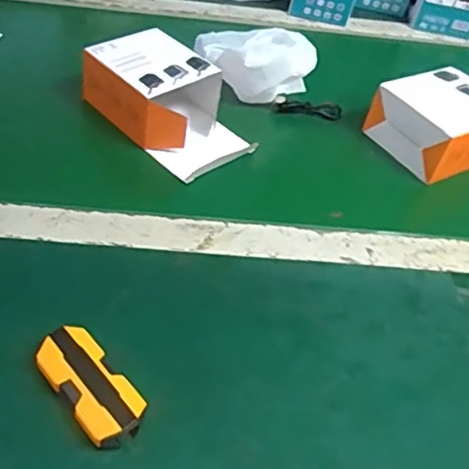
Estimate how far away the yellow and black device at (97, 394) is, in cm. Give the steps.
Endpoints: (52, 331), (131, 435)
Actual size ≈ 8.3 cm
Apparent size = sqrt((131 - 52)^2 + (435 - 331)^2) = 131 px
Focal length ≈ 600 px
Distance from the camera = focal length * actual size / apparent size = 600 * 8.3 / 131 = 38.0 cm
